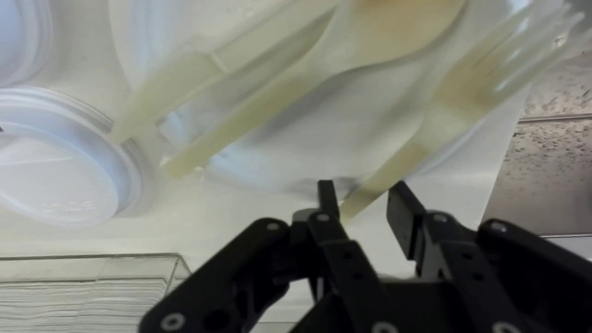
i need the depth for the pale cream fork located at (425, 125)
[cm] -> About 15.6 cm
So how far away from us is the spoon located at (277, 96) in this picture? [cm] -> About 14.8 cm
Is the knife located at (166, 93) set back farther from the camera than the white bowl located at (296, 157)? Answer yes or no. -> No
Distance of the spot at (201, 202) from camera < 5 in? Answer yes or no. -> No
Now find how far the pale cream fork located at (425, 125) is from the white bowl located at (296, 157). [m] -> About 0.066 m
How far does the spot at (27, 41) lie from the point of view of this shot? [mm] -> About 137 mm
